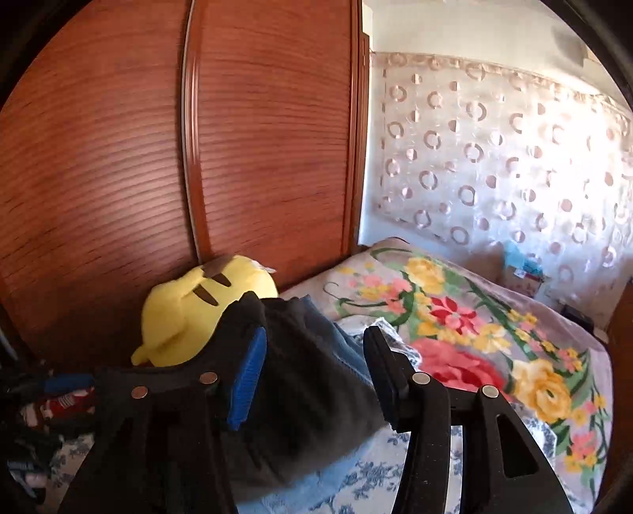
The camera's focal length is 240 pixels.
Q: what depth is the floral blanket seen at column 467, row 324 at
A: I'd estimate 74.0 cm.
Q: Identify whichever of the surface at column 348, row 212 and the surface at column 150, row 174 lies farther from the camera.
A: The surface at column 348, row 212 sits farther back.
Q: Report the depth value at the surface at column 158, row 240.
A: I'd say 63.5 cm.
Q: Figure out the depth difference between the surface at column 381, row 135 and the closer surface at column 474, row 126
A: 55.9 cm behind.
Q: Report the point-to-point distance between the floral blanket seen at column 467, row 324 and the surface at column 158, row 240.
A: Around 106.3 cm.
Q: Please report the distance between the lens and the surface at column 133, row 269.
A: I'd estimate 60.2 cm.
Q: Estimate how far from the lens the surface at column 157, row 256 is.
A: 65.0 cm or so.
